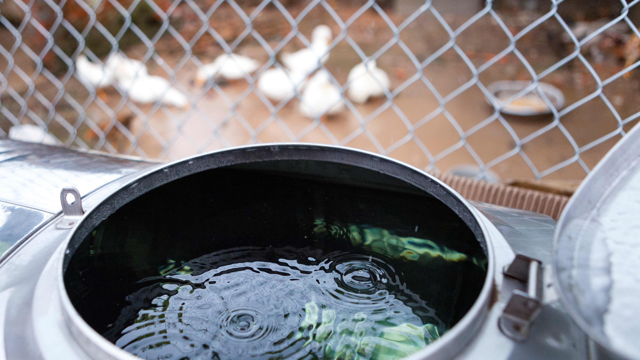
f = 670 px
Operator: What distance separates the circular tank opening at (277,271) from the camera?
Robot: 0.813 m
